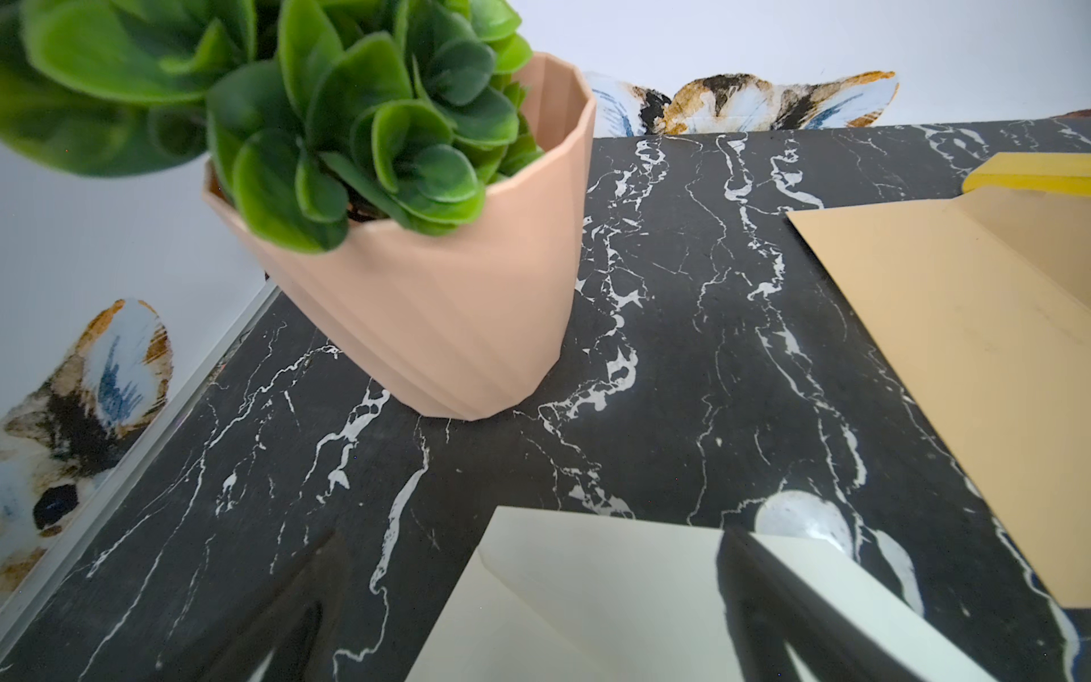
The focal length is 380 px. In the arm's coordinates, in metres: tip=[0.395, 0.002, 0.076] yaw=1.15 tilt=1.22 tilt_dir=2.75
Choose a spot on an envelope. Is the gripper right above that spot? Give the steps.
Envelope: pixel (964, 278)
Where the gripper would land: (549, 602)
Error right in the image ≈ 0.239 m
Error up in the image ≈ 0.139 m
Image right, in the arm's axes = (cos(yaw), sin(yaw)) = (cos(1.15), sin(1.15)) = (0.408, 0.913)
Image up, in the arm's axes = (-sin(yaw), cos(yaw)) = (-0.913, 0.408)
Move = error right × image right + error up × image up = 0.239 × (0.408, 0.913) + 0.139 × (-0.913, 0.408) = (-0.029, 0.275) m
Target = tip + move = (0.395, 0.002) + (-0.029, 0.275) = (0.366, 0.277) m
Distance to move = √((-0.029)² + 0.275²) = 0.277 m
Lined up (within 0.02 m)? 0.277 ≥ 0.02, so no
